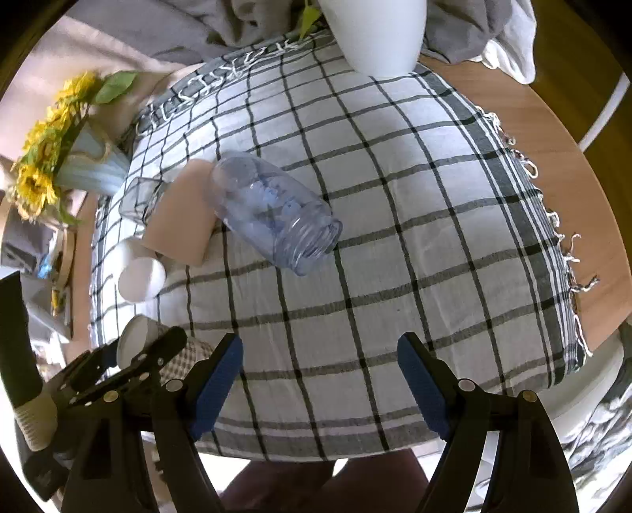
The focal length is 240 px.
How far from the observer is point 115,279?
0.689ft

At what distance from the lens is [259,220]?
0.175m

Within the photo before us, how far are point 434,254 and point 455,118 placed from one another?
17.9 centimetres

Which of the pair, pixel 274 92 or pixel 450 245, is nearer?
pixel 450 245

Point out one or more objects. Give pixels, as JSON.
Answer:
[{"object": "sunflower vase", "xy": [91, 166]}]

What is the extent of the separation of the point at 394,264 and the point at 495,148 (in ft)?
0.613

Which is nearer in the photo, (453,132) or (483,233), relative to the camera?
(483,233)

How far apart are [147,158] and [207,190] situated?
0.300m

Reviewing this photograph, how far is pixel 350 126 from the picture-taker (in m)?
0.244

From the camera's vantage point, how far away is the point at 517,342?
0.520 feet

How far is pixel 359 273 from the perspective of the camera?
0.209 m

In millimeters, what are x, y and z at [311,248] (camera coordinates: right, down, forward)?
(-6, -17, 183)

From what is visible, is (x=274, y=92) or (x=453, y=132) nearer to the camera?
(x=453, y=132)

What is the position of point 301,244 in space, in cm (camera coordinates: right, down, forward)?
(-1.3, -1.9, 17.3)

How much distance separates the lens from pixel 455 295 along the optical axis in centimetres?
18.4

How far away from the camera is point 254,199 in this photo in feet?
0.584

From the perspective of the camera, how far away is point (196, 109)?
338 millimetres

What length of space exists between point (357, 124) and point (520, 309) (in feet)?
0.852
